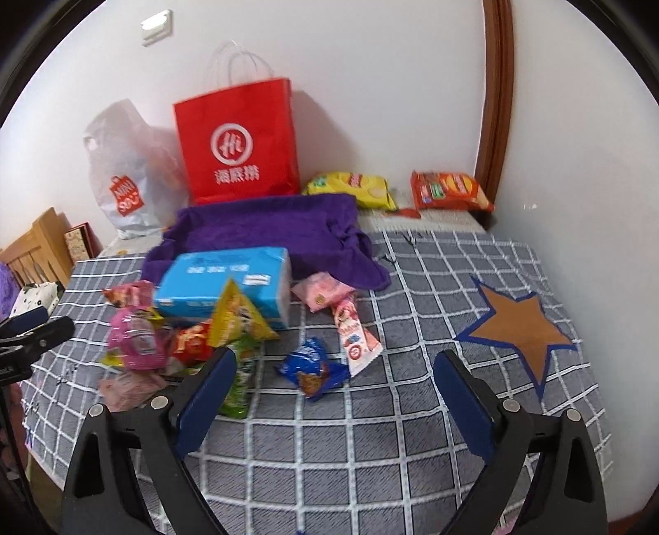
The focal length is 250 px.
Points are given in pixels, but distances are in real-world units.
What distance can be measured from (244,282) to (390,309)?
167mm

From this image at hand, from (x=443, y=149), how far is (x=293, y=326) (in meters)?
0.551

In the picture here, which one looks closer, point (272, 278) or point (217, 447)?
point (217, 447)

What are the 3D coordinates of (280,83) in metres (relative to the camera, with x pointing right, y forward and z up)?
(-0.092, 0.330, 0.334)

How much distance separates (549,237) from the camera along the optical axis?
0.367 m

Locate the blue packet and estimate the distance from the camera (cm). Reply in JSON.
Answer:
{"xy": [312, 367], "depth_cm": 22.3}

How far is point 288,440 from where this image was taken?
0.180 metres

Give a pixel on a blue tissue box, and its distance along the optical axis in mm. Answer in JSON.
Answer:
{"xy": [206, 282], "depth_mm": 253}

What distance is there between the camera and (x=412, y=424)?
0.186m

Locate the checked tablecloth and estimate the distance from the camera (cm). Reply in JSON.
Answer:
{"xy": [371, 445], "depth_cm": 17.7}

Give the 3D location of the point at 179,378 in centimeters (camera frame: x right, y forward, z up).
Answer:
(-16.8, 22.2, -10.7)

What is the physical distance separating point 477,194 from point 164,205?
70.3 cm

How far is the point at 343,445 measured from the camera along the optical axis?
0.177m

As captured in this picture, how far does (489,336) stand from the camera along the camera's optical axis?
9.74 inches

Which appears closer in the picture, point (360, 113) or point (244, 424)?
point (244, 424)

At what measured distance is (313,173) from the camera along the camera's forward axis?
0.564 m

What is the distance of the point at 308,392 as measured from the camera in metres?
0.211

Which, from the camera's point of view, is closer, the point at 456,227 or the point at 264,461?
the point at 264,461

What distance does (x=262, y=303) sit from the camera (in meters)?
0.243

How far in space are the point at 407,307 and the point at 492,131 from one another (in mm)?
523

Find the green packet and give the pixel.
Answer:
[239, 384]
